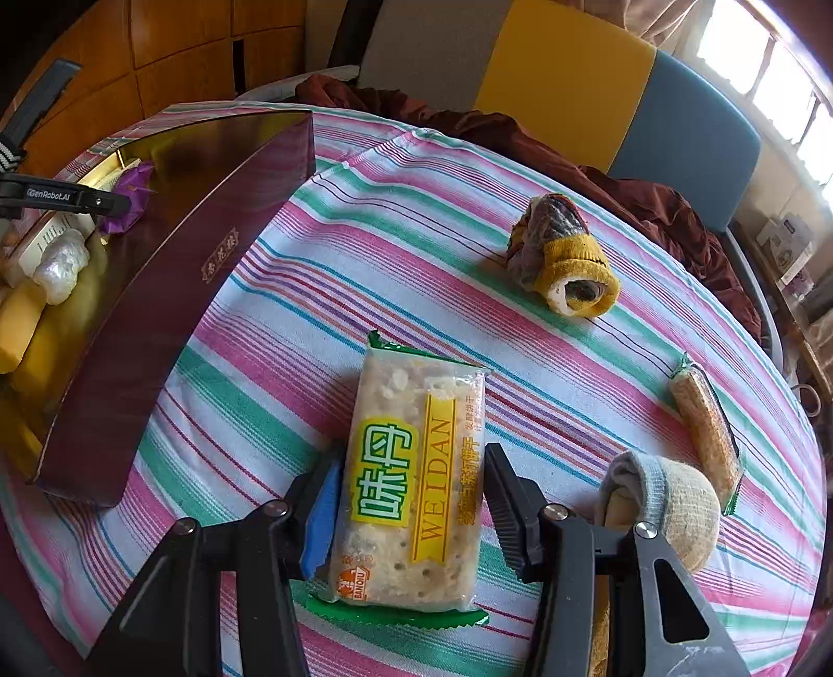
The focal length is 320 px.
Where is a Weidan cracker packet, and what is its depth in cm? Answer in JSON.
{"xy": [417, 485], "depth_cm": 10.2}
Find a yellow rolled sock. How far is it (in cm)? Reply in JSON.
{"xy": [563, 261], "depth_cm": 15.9}
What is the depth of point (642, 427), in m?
0.157
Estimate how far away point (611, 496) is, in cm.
12.2
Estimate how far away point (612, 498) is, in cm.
12.0
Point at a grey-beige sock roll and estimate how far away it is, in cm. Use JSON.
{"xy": [661, 505], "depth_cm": 9.6}
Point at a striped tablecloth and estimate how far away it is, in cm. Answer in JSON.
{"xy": [396, 250], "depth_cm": 18.6}
